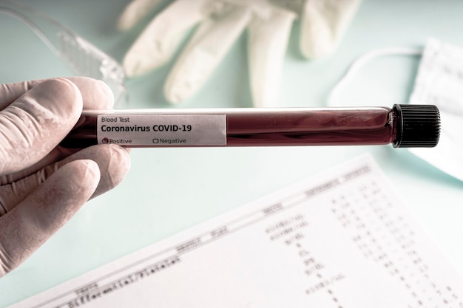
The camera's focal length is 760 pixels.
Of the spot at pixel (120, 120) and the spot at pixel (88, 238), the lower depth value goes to the spot at pixel (120, 120).
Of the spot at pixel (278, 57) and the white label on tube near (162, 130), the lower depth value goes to the white label on tube near (162, 130).
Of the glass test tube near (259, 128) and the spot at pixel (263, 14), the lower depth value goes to the glass test tube near (259, 128).
